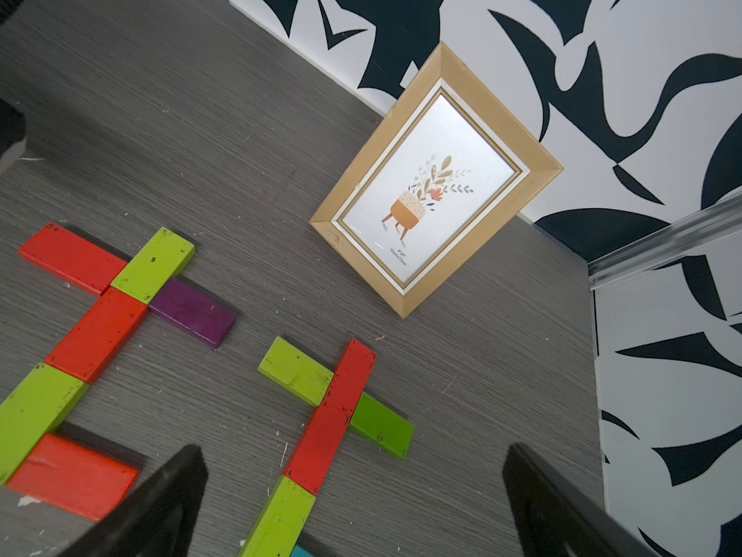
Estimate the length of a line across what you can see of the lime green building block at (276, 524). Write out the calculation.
Actual size ≈ 3.1 cm
Opposite edges: (260, 515), (298, 536)
Apparent size = √((298 − 260)² + (536 − 515)²) = 43 px
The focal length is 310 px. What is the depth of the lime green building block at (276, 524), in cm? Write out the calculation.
Distance from the camera = focal length × actual size ÷ apparent size = 310 × 3.1 ÷ 43 = 22.3 cm
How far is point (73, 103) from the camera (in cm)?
29.9
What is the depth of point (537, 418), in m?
0.37
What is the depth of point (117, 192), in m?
0.28
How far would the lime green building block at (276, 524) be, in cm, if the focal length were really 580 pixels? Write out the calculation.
Distance from the camera = focal length × actual size ÷ apparent size = 580 × 3.1 ÷ 43 = 41.8 cm
